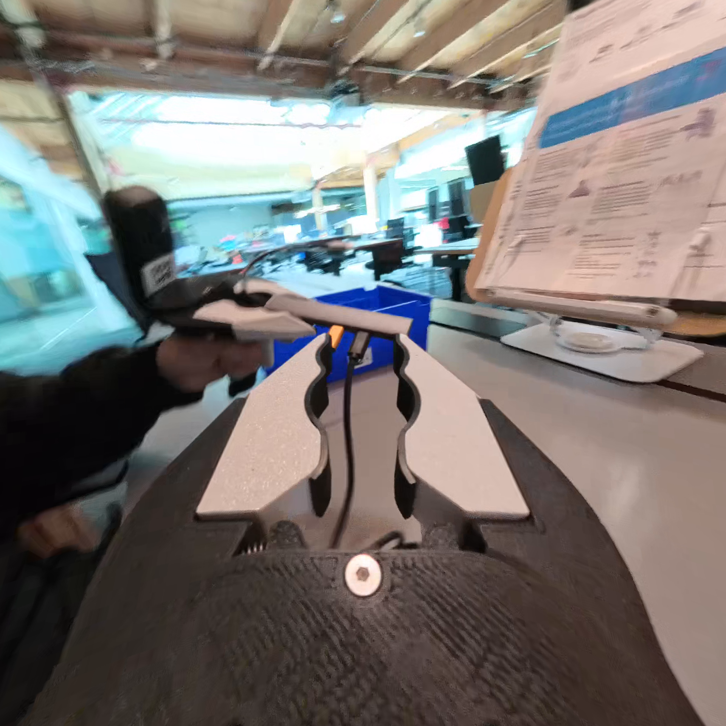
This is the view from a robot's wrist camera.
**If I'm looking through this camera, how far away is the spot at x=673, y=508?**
23.1 centimeters

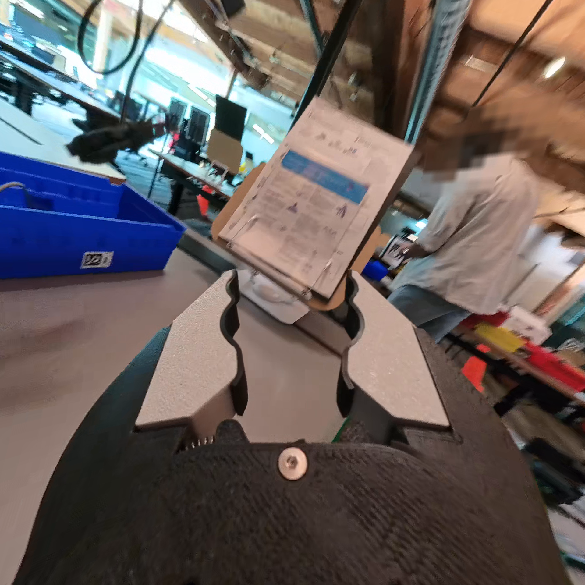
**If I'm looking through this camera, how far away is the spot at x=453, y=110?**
431.4 centimeters

